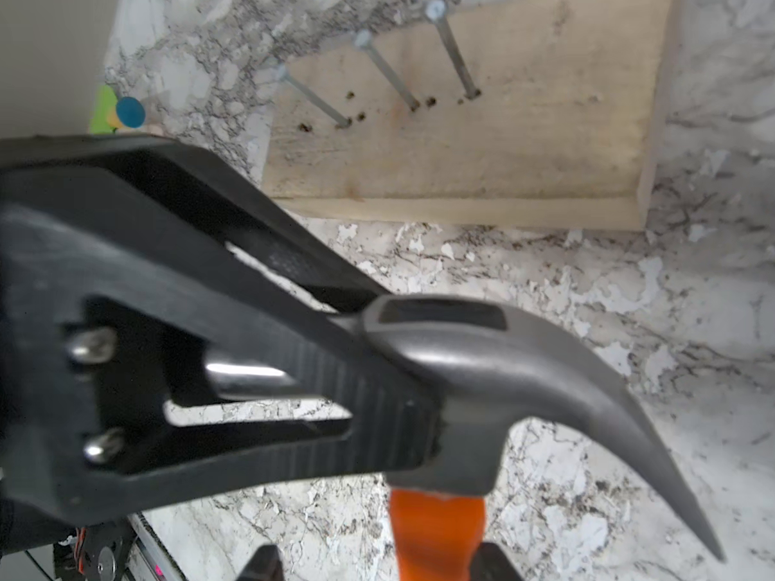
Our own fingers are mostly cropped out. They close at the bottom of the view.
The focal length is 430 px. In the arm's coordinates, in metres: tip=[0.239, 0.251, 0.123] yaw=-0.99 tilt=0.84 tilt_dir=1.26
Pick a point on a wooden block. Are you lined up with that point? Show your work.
Wooden block: at (535, 154)
Spot straight below the gripper: (524, 483)
Error right in the image ≈ 0.022 m
Error up in the image ≈ 0.122 m
Image right, in the arm's axes = (cos(yaw), sin(yaw)) = (cos(-0.99), sin(-0.99)) = (0.549, -0.836)
Image up, in the arm's axes = (-sin(yaw), cos(yaw)) = (0.836, 0.549)
Move = error right × image right + error up × image up = 0.022 × (0.549, -0.836) + 0.122 × (0.836, 0.549) = (0.114, 0.049) m
New position = tip + move = (0.239, 0.251) + (0.114, 0.049) = (0.353, 0.300) m
Distance to move = √(0.114² + 0.049²) = 0.124 m
Lined up (within 0.02 m)? 0.124 ≥ 0.02, so no
